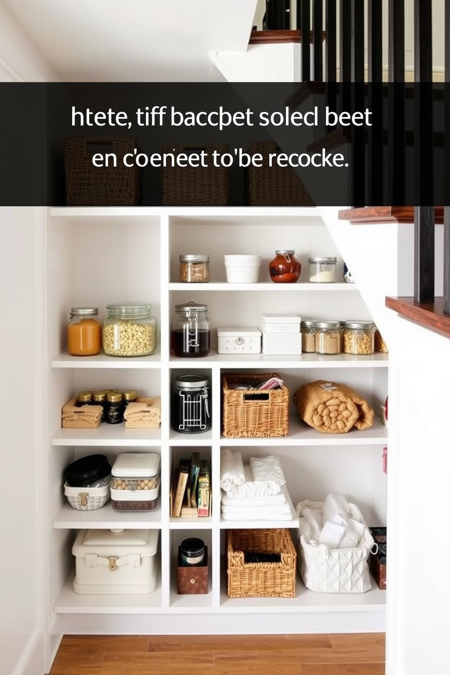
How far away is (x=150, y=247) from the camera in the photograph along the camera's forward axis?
2838 mm

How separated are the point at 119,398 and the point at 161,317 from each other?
46 centimetres

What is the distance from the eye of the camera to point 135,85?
264cm

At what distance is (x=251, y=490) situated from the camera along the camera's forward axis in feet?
8.39

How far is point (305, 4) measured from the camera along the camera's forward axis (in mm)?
1805

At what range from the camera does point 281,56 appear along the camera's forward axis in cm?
199

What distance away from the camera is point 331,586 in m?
2.62

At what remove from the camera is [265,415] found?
8.36ft

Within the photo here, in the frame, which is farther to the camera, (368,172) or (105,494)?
(105,494)

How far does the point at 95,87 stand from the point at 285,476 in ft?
6.42

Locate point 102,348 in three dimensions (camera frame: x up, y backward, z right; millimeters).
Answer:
(-48, -2688, -534)

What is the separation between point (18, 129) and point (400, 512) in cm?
177

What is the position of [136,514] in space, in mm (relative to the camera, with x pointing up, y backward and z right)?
(-747, -2611, -375)

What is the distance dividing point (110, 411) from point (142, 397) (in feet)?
0.67

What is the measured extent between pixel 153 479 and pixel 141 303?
2.56 feet

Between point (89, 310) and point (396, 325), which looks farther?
point (89, 310)

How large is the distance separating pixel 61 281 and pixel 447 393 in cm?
202

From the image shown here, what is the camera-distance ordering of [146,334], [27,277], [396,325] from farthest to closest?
[146,334] > [27,277] > [396,325]

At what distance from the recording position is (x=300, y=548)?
2.71 m

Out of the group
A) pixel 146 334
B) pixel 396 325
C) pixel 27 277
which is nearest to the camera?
pixel 396 325

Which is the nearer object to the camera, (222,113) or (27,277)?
(27,277)

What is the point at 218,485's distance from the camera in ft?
8.39

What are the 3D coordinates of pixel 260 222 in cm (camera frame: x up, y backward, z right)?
(50, -270, 16)
